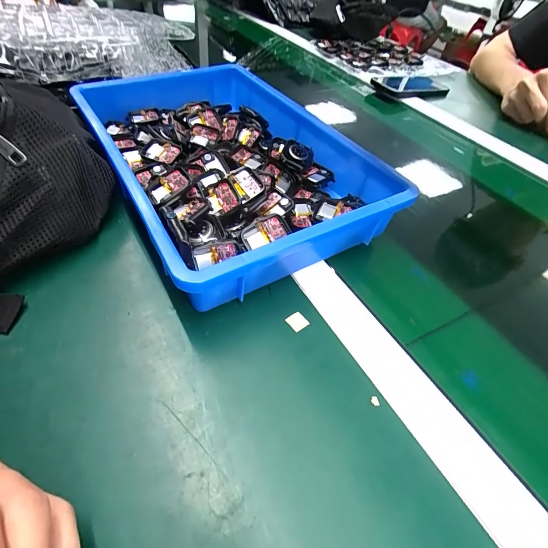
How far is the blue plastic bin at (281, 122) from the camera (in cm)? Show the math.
Edges: (122, 80), (240, 300)
Actual span ~ 29.9 cm
Span in the image = sqrt((240 - 122)**2 + (300 - 80)**2) = 250 px
Focal length ~ 320 px
Depth = focal length * actual span / span in the image = 320 * 29.9 / 250 = 38.3 cm
